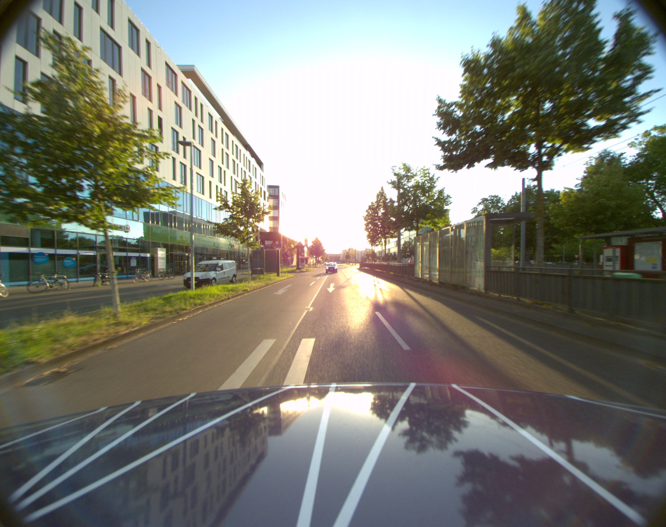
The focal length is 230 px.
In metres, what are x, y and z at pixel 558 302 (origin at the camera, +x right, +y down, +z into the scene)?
(5.06, 0.82, 5.27)

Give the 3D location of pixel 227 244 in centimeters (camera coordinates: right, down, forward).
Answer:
(-1880, -383, 4099)

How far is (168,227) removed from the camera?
87.6 feet

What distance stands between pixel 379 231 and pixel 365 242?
459 inches

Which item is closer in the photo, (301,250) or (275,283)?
(275,283)

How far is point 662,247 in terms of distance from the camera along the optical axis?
12256mm

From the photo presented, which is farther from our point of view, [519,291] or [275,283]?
[275,283]

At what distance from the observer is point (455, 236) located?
32.7 ft

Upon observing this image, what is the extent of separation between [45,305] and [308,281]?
570 inches

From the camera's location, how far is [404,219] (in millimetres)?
16677

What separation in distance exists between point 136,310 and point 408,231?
15.5m

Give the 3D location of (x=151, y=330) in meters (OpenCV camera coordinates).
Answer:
(-4.60, 1.60, 5.88)

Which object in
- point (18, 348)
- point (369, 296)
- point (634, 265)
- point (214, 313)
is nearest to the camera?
point (18, 348)

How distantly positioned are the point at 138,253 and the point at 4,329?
62.8 ft

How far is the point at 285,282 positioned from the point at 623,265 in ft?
72.9

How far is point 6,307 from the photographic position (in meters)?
9.39

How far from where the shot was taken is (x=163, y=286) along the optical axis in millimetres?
17812

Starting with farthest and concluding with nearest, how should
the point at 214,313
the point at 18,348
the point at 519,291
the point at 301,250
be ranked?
the point at 301,250 > the point at 214,313 > the point at 519,291 > the point at 18,348

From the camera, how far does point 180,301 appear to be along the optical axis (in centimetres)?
934

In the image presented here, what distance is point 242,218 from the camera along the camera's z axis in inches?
634

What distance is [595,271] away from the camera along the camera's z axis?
51.8 ft

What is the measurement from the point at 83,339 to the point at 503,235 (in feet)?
183

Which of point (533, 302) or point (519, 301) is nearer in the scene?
point (533, 302)
